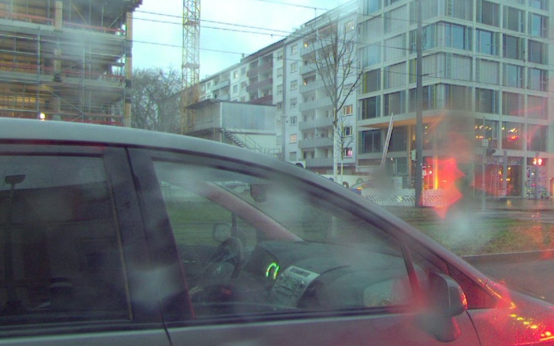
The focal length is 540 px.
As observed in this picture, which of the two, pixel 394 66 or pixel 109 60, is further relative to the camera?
pixel 394 66

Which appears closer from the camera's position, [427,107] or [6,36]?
[6,36]

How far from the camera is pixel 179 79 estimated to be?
66.9 m

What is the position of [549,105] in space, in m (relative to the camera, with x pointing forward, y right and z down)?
(63.03, 32.51, -7.73)

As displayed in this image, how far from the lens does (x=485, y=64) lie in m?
58.3

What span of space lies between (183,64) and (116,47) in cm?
1981

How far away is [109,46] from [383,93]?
3153cm

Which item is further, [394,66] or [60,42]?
[394,66]

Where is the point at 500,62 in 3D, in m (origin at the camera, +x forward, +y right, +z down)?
(59.21, 25.00, -11.84)

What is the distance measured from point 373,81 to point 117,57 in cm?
3250

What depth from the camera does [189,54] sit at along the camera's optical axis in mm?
66223

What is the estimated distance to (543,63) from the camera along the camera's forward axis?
204 ft

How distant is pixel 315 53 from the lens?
1154cm

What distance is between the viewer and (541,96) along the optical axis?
2467 inches

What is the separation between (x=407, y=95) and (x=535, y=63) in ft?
54.4

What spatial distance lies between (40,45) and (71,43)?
7.45 feet

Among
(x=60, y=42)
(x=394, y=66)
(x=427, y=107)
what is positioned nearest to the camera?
(x=60, y=42)

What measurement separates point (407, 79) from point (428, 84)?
317cm

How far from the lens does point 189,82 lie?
66340 mm

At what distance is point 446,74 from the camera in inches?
2168

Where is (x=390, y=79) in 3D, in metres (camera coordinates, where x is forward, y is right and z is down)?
(61.23, 13.04, -10.28)

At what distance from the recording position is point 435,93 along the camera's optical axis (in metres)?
55.2

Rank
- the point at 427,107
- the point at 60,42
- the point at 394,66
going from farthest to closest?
the point at 394,66
the point at 427,107
the point at 60,42
